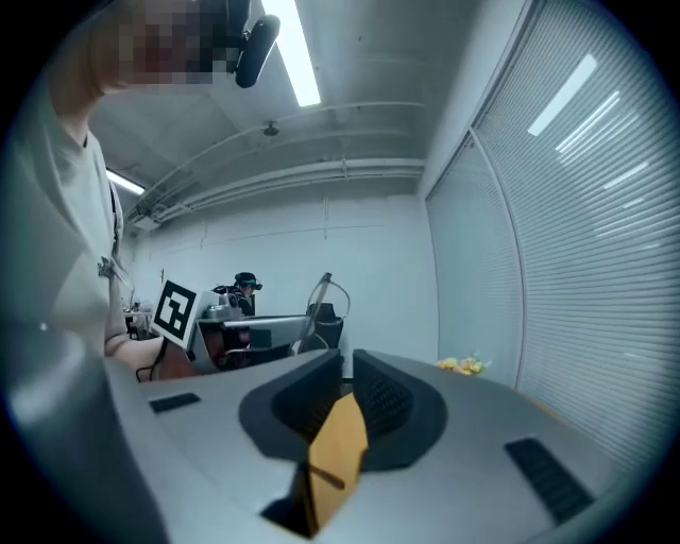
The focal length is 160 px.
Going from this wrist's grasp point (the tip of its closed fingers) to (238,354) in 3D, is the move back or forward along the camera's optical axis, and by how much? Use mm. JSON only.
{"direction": "forward", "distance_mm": 38}

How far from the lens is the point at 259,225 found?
7.821ft

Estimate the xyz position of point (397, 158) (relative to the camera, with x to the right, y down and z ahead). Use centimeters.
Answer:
(62.6, -134.7, 164.4)

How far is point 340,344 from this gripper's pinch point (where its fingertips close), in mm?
2085

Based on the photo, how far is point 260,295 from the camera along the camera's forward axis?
2214mm

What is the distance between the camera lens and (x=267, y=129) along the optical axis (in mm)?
1194

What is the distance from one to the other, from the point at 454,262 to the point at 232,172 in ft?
12.168

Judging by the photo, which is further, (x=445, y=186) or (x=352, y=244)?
(x=352, y=244)

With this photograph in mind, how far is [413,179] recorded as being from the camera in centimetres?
211.2

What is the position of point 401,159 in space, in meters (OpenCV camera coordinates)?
(0.668, -1.342, 1.652)

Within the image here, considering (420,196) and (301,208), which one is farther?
(301,208)

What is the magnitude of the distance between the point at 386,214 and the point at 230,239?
2.629 metres

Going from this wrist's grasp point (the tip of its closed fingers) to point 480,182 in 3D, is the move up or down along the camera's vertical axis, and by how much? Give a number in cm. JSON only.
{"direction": "up", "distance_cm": 68.2}

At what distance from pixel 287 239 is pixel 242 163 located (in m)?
1.796

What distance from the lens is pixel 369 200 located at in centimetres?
220.8

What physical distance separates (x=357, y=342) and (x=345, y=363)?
1.114 ft

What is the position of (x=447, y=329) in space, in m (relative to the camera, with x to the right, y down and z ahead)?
(1.056, 0.611, 1.440)

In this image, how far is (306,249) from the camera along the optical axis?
7.282 feet

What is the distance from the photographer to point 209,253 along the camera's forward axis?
246.0 cm

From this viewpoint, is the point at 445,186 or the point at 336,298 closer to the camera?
the point at 445,186

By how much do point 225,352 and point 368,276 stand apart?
1951 millimetres

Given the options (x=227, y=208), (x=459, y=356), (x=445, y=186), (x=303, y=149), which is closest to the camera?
(x=459, y=356)

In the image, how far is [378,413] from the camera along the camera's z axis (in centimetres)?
7.3

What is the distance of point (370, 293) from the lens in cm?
200.8

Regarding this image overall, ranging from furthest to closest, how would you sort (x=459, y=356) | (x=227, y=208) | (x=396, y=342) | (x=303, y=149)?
(x=227, y=208)
(x=303, y=149)
(x=396, y=342)
(x=459, y=356)

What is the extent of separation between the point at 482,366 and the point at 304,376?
0.606m

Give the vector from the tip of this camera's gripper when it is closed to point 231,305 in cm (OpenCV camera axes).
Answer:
(-14.9, -0.6, 8.2)
